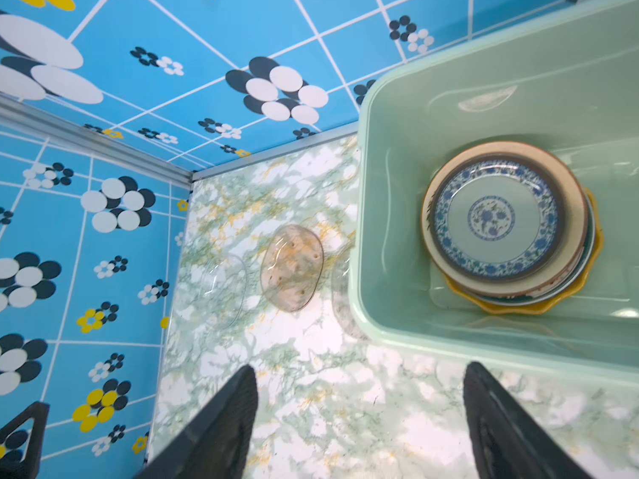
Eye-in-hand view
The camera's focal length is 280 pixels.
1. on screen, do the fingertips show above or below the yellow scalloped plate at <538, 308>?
below
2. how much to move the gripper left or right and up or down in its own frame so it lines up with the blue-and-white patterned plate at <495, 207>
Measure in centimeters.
17.3 cm right, 5.6 cm down
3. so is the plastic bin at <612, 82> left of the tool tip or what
nope
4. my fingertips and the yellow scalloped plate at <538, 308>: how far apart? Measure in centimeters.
31.4 cm
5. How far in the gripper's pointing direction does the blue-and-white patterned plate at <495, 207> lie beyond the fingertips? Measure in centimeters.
25.6 cm
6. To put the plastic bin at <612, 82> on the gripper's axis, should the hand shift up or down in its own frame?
up
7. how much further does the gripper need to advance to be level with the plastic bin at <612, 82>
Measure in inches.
9.2 in
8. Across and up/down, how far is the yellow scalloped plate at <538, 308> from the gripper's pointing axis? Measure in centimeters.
20.9 cm right, 14.2 cm down
